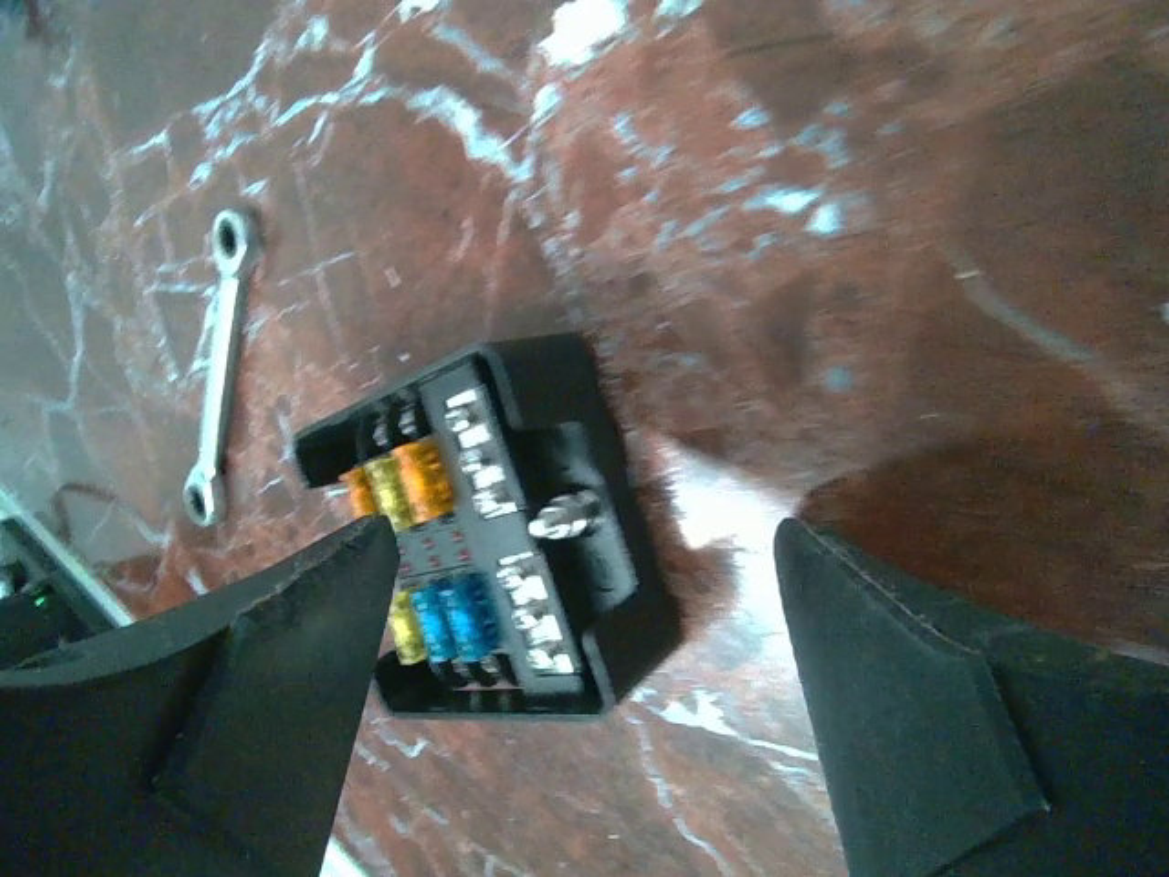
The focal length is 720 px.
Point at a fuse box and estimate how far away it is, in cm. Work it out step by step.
Position in the image: (534, 611)
Edge pixels: (431, 368), (553, 716)
Apparent size = √((553 − 431)² + (716 − 368)²) = 369 px
Real size ≈ 8.4 cm
Depth = focal length × real size / apparent size = 720 × 8.4 / 369 = 16.4 cm
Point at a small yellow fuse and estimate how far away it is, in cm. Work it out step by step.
Position in the image: (404, 620)
Edge pixels: (397, 593), (414, 664)
Apparent size = √((414 − 397)² + (664 − 593)²) = 73 px
Real size ≈ 1.9 cm
Depth = focal length × real size / apparent size = 720 × 1.9 / 73 = 18.7 cm
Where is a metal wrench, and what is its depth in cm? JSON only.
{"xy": [232, 229], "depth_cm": 24.7}
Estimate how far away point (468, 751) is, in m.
0.237
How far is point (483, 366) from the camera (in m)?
0.161
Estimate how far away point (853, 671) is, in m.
0.107
